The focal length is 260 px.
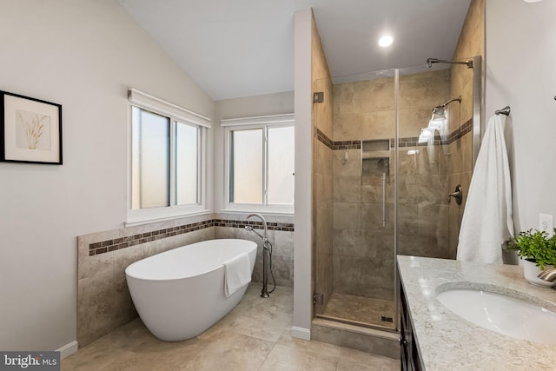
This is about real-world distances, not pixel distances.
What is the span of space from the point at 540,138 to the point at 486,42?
0.95m

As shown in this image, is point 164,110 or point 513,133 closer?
point 513,133

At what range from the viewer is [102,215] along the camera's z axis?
6.98 feet

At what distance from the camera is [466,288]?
99 centimetres

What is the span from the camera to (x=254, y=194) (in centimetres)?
340

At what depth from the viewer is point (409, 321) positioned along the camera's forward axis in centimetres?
91

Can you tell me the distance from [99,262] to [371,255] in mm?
2340

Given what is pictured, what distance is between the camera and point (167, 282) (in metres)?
1.84

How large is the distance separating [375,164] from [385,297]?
1.18m

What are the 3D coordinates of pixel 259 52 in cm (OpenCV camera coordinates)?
(-19, -135, 263)

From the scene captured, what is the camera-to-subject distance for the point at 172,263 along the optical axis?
8.58ft

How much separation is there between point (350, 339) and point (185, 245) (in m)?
1.96

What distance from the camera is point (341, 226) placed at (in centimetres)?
252

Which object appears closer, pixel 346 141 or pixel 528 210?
pixel 528 210

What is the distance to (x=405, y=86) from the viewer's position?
7.33 feet

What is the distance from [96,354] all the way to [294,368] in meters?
1.44

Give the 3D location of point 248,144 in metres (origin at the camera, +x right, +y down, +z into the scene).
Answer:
(-0.39, -0.54, 3.43)

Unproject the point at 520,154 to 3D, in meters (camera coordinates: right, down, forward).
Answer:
(1.26, -0.16, 1.34)

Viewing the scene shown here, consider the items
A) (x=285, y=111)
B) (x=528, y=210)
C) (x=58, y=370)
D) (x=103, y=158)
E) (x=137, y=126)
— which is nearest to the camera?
(x=528, y=210)

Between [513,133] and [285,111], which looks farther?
[285,111]

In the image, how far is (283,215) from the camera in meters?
3.12

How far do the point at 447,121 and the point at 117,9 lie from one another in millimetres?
2953

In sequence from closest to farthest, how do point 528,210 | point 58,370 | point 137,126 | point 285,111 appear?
1. point 528,210
2. point 58,370
3. point 137,126
4. point 285,111
